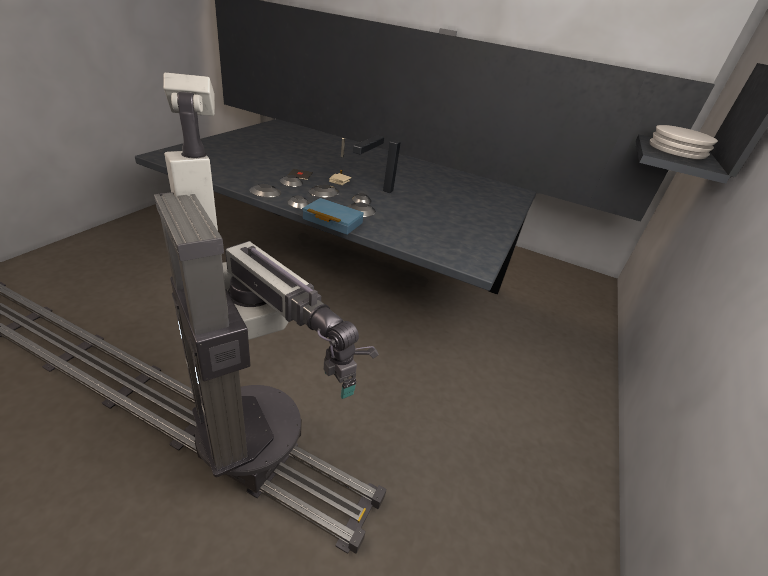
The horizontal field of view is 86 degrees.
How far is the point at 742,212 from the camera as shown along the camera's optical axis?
1874 mm

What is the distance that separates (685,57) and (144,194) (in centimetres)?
405.7

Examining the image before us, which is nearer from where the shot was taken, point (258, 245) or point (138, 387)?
point (138, 387)

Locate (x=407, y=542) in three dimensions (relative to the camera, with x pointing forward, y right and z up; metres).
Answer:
(1.708, 0.097, -1.053)

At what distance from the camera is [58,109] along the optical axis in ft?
9.212

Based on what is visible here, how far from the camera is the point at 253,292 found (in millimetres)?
1308

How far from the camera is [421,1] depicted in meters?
2.781

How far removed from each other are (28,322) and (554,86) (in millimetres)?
3475

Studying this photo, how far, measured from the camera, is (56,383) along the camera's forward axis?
2103mm

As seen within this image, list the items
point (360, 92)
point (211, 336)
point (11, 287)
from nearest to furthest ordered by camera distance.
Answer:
point (211, 336)
point (11, 287)
point (360, 92)

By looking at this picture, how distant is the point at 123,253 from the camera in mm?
3083

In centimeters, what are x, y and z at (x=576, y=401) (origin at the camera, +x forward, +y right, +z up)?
(247.0, 115.2, -67.9)

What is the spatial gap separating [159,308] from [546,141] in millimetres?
2789

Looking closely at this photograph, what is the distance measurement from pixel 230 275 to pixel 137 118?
2693mm

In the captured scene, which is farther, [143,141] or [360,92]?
[143,141]

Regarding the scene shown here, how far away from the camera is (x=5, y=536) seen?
5.058 feet

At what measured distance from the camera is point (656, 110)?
247.1 cm

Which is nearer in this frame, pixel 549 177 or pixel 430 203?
pixel 430 203

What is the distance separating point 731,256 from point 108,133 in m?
4.021

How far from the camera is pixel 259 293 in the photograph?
1.278 m

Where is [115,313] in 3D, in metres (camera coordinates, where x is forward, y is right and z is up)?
(2.563, -1.667, -0.158)

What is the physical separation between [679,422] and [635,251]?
85.91 inches

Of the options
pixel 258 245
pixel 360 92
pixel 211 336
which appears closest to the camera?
pixel 211 336
